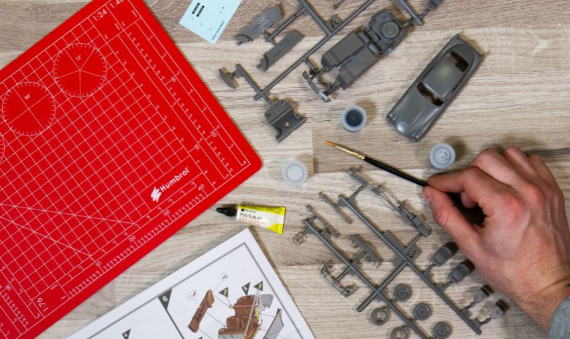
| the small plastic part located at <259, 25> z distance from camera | 52.5 centimetres |
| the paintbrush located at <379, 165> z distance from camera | 52.1 centimetres |
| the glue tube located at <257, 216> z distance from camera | 52.4 centimetres |
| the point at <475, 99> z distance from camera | 52.6 centimetres |
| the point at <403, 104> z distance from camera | 51.4 centimetres |
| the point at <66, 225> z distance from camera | 52.8 centimetres |
